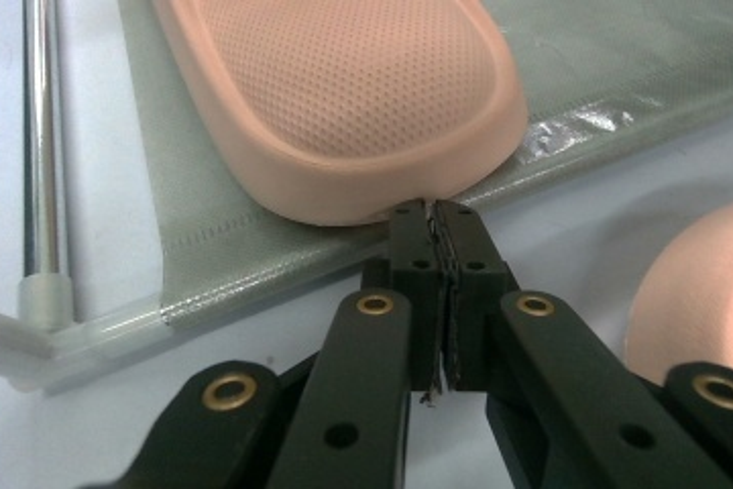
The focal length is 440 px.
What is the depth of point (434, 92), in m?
0.11
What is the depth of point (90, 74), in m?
0.16
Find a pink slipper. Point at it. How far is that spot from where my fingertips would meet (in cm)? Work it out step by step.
Where the fingertips would meet: pixel (440, 252), depth ≈ 11.2 cm
Pink slipper: pixel (347, 92), depth ≈ 11.0 cm
Forward = object depth - fingertip depth = 11.0 - 11.2 = -0.2 cm
Right of the fingertips ≈ -2.3 cm
Down from the fingertips ≈ -4.0 cm
Straight-line distance = sqrt(forward^2 + right^2 + down^2) = sqrt((-0.2)^2 + (-2.3)^2 + (-4.0)^2) = 4.6 cm
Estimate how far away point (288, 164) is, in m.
0.11
